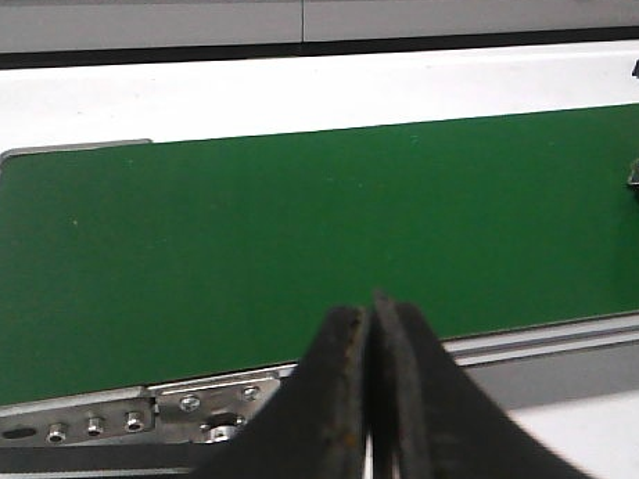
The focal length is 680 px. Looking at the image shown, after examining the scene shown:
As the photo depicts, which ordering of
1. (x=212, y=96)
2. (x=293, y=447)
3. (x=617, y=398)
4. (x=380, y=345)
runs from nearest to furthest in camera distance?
(x=293, y=447), (x=380, y=345), (x=617, y=398), (x=212, y=96)

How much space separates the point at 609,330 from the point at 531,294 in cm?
3.8

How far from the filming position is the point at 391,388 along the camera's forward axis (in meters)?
0.100

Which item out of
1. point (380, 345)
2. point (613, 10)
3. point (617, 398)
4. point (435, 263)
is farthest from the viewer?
point (613, 10)

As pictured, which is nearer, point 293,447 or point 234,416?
point 293,447

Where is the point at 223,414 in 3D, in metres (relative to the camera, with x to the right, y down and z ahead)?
(-0.040, 0.074, 0.298)

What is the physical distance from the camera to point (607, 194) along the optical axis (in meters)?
0.356

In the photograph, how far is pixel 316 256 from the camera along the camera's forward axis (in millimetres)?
327

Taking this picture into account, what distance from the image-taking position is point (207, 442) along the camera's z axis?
0.301m

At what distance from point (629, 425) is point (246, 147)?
0.247 meters

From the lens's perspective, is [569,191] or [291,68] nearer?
[569,191]

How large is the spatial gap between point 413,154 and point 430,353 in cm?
28.9

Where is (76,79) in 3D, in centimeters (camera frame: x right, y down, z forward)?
(-18.6, -12.4, 53.3)

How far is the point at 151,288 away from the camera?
0.314 meters

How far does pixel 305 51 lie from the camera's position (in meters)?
0.567

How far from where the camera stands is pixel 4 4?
0.503 meters

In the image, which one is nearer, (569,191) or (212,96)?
(569,191)

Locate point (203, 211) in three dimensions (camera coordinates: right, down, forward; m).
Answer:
(-0.058, -0.014, 0.347)

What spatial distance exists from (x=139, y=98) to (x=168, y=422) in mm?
299

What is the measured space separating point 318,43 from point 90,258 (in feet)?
1.028

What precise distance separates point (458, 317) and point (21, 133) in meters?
0.343

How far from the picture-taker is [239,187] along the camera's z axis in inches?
14.10

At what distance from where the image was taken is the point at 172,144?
38.0cm
